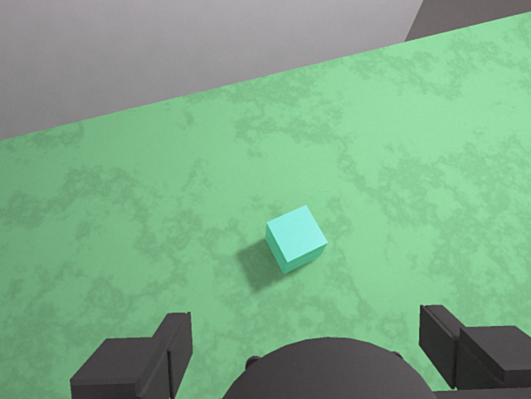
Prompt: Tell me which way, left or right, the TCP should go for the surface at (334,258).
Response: I'd say right.

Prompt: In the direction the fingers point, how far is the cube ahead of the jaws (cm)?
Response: The cube is 19.2 cm ahead.

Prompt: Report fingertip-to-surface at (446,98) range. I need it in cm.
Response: That's about 43.4 cm.

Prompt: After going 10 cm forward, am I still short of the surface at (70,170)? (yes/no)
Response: yes

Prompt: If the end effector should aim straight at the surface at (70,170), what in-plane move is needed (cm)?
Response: 22.8 cm left and 4.8 cm up.

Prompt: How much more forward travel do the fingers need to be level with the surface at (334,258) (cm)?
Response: Around 22.7 cm to go.

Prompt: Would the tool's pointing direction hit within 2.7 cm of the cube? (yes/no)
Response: yes

